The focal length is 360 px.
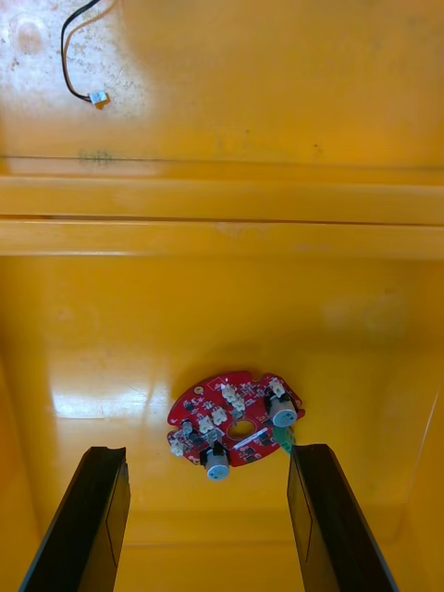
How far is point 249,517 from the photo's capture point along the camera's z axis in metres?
0.295

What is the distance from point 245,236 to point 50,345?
15.7cm

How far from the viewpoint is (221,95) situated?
0.607 ft

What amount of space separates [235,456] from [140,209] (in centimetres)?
20.0

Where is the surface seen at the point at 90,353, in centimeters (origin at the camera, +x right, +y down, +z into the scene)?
(-8.0, 4.3, 23.5)

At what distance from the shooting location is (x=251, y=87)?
18.4 cm

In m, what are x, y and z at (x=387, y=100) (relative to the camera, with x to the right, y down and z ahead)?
(0.091, -0.098, 0.188)

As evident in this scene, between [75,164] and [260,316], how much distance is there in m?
0.138

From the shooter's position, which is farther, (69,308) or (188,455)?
(188,455)

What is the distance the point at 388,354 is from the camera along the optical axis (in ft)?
0.795

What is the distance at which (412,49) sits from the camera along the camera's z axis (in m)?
0.180

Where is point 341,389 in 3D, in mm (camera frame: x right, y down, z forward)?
(89, 71, 252)

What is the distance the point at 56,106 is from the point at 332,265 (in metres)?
0.175

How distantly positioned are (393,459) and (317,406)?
8.4cm

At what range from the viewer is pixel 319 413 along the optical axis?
0.848 ft

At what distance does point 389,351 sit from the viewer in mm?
242

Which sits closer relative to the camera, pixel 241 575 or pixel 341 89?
pixel 341 89

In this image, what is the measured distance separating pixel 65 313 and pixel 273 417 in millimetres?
145

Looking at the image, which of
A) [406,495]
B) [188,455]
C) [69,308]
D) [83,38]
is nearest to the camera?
[83,38]

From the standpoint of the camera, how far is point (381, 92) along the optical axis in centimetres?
18.6

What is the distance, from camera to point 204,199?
14.0cm

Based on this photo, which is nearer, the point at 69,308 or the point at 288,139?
the point at 288,139

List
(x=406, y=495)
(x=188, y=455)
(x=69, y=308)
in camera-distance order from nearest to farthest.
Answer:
(x=69, y=308)
(x=188, y=455)
(x=406, y=495)
